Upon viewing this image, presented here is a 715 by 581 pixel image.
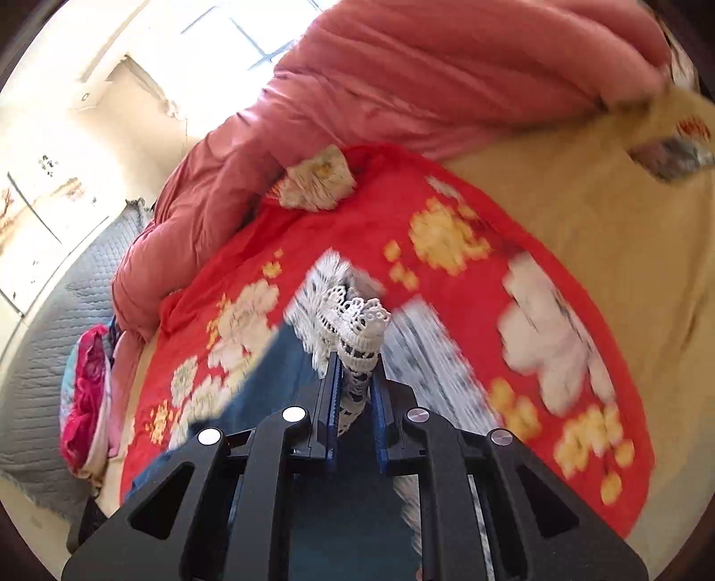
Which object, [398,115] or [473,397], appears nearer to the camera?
[473,397]

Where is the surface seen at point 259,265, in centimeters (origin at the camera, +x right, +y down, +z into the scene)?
(-17.6, -5.3, 48.4)

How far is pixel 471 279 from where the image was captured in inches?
7.99

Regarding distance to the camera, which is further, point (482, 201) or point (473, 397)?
point (482, 201)

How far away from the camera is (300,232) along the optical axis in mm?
459

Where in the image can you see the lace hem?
(358,317)

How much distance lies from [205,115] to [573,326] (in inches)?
124.53

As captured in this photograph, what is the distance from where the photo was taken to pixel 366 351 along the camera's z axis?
0.10m

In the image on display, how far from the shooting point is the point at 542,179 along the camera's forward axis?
222 mm

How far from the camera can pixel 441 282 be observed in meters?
0.22

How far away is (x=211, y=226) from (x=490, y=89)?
598 mm

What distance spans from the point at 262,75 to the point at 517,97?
342.7 cm

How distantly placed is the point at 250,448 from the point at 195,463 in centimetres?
1.7

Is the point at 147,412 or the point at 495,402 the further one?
the point at 147,412

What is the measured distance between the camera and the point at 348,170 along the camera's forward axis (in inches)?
15.35

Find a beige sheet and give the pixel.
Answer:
(603, 268)

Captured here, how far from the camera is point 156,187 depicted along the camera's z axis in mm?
2087

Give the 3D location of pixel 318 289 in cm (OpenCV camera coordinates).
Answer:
(-2.5, -0.3, 18.2)

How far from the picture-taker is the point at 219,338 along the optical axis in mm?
421

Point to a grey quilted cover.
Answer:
(45,358)
